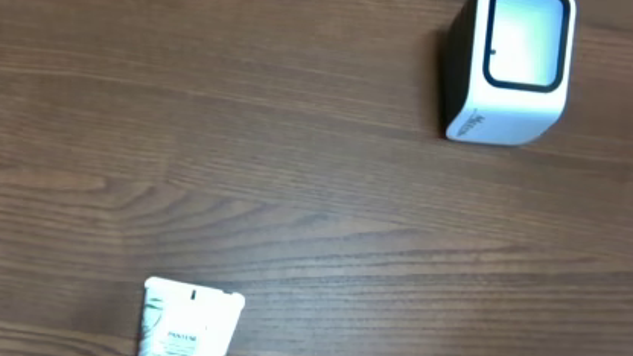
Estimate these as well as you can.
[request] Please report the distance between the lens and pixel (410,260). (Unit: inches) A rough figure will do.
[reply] 17 inches
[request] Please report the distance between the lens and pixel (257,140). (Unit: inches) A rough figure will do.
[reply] 17 inches
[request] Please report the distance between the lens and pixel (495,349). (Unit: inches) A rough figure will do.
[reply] 17 inches
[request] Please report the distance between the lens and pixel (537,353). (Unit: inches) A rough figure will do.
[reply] 17 inches
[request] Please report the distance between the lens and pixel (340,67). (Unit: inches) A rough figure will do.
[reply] 19 inches
